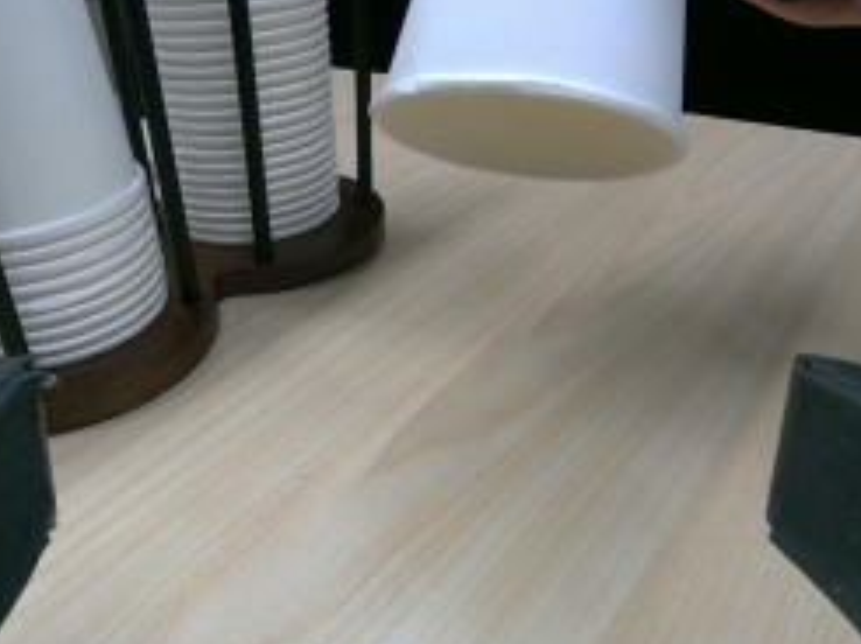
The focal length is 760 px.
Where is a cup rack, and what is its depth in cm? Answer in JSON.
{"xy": [110, 383], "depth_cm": 22.3}
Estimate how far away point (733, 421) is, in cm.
21.2
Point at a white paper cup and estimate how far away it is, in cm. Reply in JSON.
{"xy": [537, 68], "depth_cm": 15.6}
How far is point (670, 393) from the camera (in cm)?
22.4
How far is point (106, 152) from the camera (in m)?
0.220
